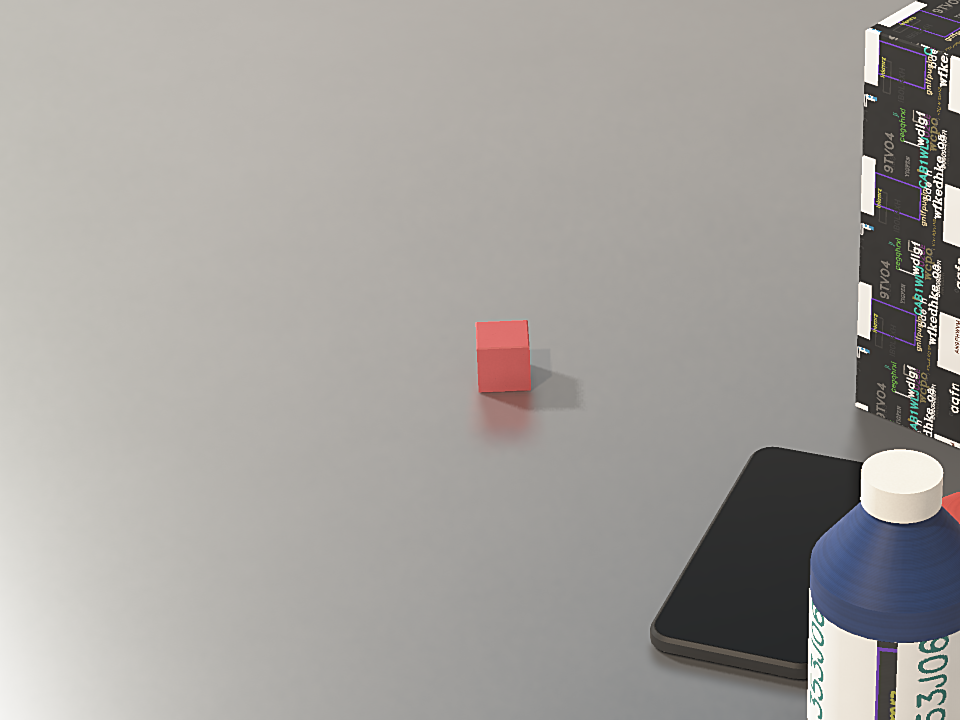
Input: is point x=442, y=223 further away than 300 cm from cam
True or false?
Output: False.
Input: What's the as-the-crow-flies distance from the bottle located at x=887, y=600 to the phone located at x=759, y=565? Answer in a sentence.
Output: The distance is about 18 cm.
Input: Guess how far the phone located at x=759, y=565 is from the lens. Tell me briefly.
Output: About 136 cm.
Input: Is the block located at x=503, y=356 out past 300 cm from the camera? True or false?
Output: False.
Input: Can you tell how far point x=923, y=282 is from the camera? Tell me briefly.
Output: Close to 142 cm.
